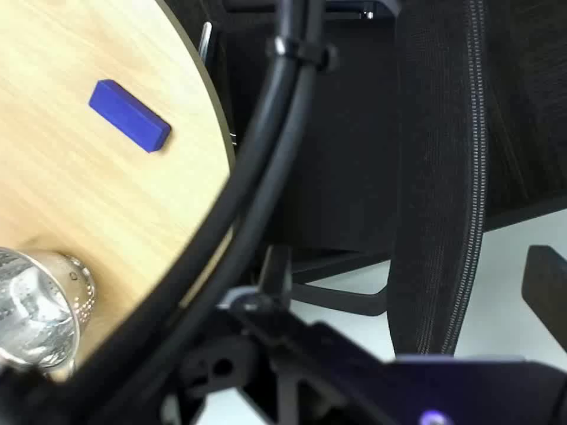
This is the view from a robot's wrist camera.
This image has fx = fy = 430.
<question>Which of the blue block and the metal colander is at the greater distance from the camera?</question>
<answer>The metal colander.</answer>
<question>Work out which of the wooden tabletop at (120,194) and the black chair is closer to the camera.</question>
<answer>The wooden tabletop.</answer>
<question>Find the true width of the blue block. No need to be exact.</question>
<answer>6 cm.</answer>
